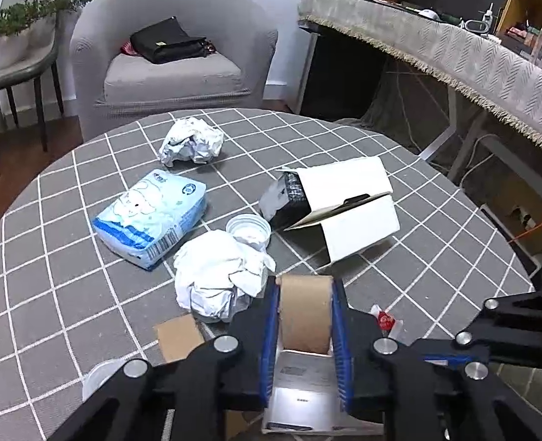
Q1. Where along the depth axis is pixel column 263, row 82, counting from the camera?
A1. 1023 mm.

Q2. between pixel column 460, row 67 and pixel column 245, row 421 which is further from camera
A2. Pixel column 460, row 67.

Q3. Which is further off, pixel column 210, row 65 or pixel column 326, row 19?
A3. Pixel column 326, row 19.

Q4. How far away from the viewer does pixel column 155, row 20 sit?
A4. 1078 mm.

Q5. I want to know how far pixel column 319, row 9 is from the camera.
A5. 1241 mm.

